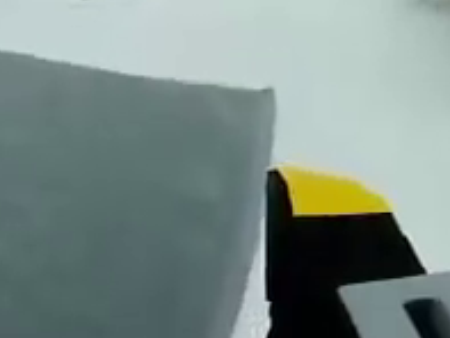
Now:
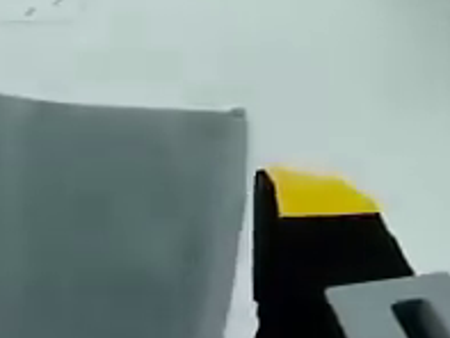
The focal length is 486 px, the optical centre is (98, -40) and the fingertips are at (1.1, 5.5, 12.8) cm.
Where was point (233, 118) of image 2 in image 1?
[264, 96]
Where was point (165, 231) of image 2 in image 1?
[197, 196]
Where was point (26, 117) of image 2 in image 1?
[77, 82]
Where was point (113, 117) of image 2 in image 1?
[160, 89]
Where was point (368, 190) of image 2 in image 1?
[378, 190]
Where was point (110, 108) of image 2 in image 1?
[158, 82]
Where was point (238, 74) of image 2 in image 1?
[267, 65]
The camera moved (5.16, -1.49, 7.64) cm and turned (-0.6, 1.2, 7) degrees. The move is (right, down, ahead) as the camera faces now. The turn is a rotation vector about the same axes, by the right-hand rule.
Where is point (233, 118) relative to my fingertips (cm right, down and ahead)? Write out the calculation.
Same point in image 1: (264, 96)
Lens distortion: significant, but it mostly cancels in the depth
Corrected for the turn = (264, 96) rotated by (0.6, -1.2, -7) degrees = (267, 69)
Shift in y = 69 - 118 = -49 px
Pixels from centre = 69 - (-40) = 109 px
Depth = (focal length · move down - pixels from centre · move ahead) / shift = (486 · (-1.49) - 109 · 7.64) / (-49) = (-724.14 - 832.76) / (-49) = -1556.9 / (-49) = 31.8 cm
Right of the camera ≈ 9.5 cm
Down from the camera ≈ 11.1 cm
From the fingertips = (right, down, depth) - fingertips = (9.5, 11.1, 31.8) - (1.1, 5.5, 12.8) = (8.4, 5.6, 19.0) cm
Would closing now pinch that exact spot? no
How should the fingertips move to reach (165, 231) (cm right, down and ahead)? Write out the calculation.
Same point in image 1: (197, 196)
Lens distortion: too large to triangulate
Depth ≈ 24.3 cm
Right of the camera ≈ 3.8 cm
Down from the camera ≈ 15.5 cm
From the fingertips = (right, down, depth) - fingertips = (3.8, 15.5, 24.3) - (1.1, 5.5, 12.8) = (2.7, 10.0, 11.5) cm
Would closing now pinch that exact spot? no
